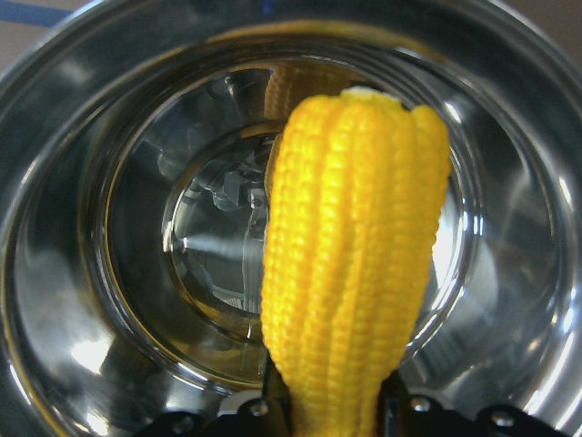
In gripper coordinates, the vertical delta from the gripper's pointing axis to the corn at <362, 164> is 7.7 centimeters up.
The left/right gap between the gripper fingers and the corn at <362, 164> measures 0.6 centimeters to the right.
